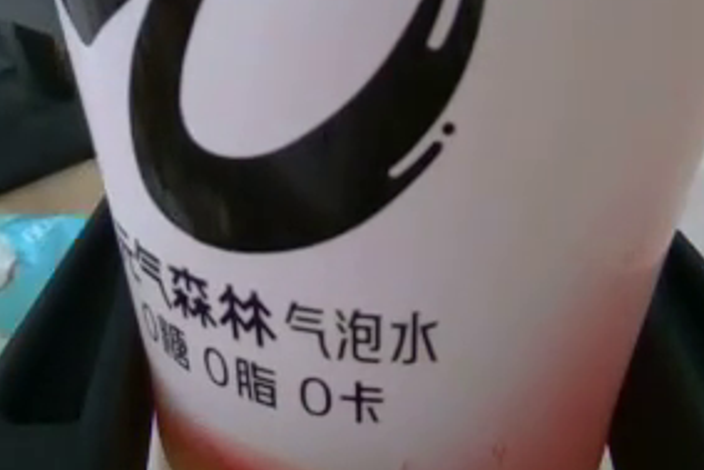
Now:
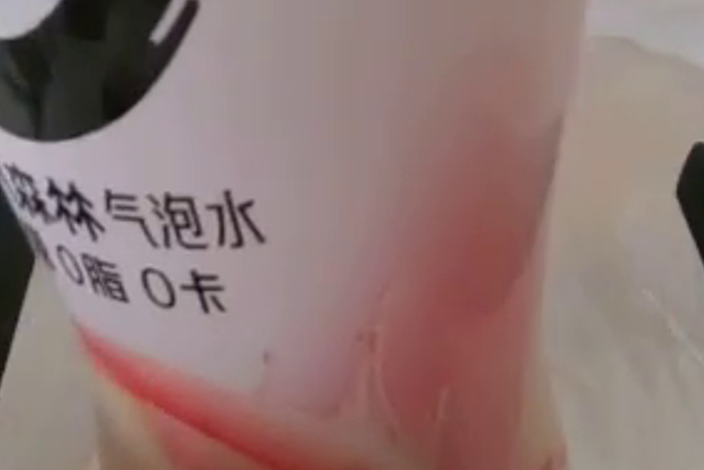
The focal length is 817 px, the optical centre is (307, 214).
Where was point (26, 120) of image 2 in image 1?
moved
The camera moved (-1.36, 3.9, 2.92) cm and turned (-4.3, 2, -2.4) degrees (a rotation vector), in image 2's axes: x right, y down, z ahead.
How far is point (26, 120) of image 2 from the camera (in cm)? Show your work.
Same point in image 1: it moved, so can't triangulate
Depth by eye ≈ 6.4 cm
